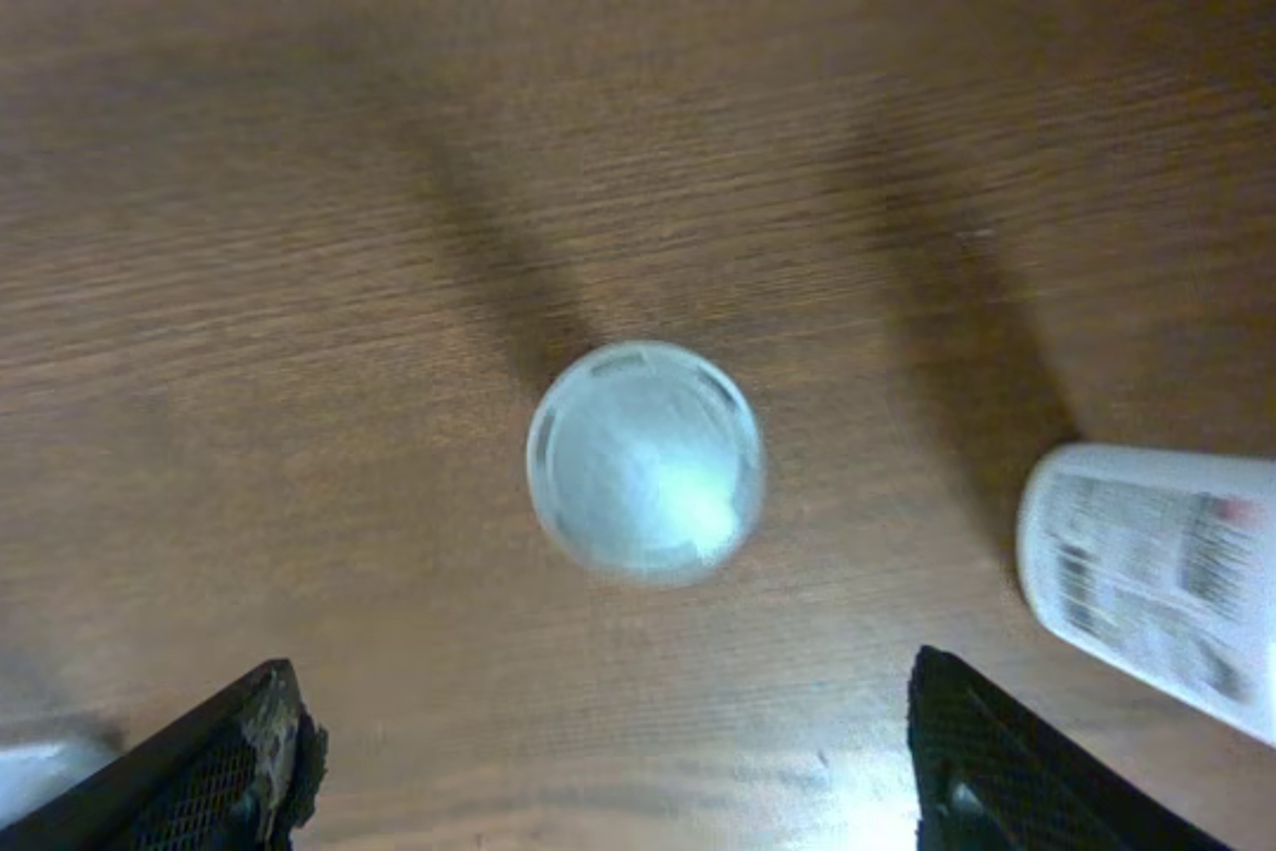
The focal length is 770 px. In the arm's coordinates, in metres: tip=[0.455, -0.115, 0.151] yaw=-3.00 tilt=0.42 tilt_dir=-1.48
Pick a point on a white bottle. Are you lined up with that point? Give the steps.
White bottle: pixel (1180, 544)
Spot straight below the gripper: (568, 528)
Gap right in the picture ~ 0.144 m
Gap up in the picture ~ 0.007 m (as if seen from straight overhead; perspective puts the point's pixel below the landing spot)
Picture right, in the arm's axes = (cos(yaw), sin(yaw)) = (cos(-3.00), sin(-3.00)) = (-0.990, -0.141)
Picture up, in the arm's axes = (-sin(yaw), cos(yaw)) = (0.141, -0.990)
Move = gap right * picture right + gap up * picture up = 0.144 * (-0.990, -0.141) + 0.007 * (0.141, -0.990) = (-0.142, -0.027) m
Goal = tip + move = (0.455, -0.115) + (-0.142, -0.027) = (0.313, -0.142) m
Length of the move = sqrt((-0.142)**2 + (-0.027)**2) = 0.145 m
Lined up (within 0.02 m)? 0.145 >= 0.02, so no
